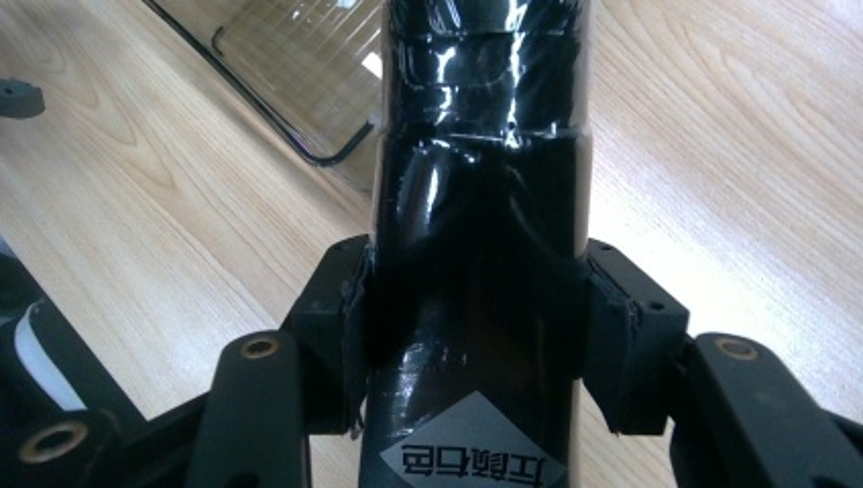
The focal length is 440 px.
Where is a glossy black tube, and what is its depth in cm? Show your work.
Location: (475, 336)
Edges: (373, 239), (585, 248)
Apparent size = sqrt((585 - 373)^2 + (248 - 239)^2) = 212 px
Real size: about 4.0 cm
Depth = focal length * real size / apparent size = 440 * 4.0 / 212 = 8.3 cm
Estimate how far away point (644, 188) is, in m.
0.20
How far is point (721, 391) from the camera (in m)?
0.06
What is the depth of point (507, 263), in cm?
7.9
